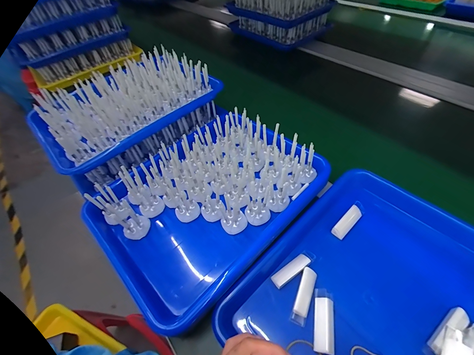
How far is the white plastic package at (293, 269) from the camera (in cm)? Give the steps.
Endpoints: (274, 284), (307, 256)
Actual span ≈ 5.8 cm
Apparent span = √((307 − 274)² + (284 − 256)²) = 43 px
Focal length ≈ 230 px
Distance from the camera = focal length × actual span ÷ apparent span = 230 × 5.8 ÷ 43 = 31.0 cm
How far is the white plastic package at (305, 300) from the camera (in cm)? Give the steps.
Endpoints: (311, 268), (296, 323)
Actual span ≈ 7.1 cm
Apparent span = √((311 − 296)² + (323 − 268)²) = 57 px
Distance from the camera = focal length × actual span ÷ apparent span = 230 × 7.1 ÷ 57 = 28.6 cm
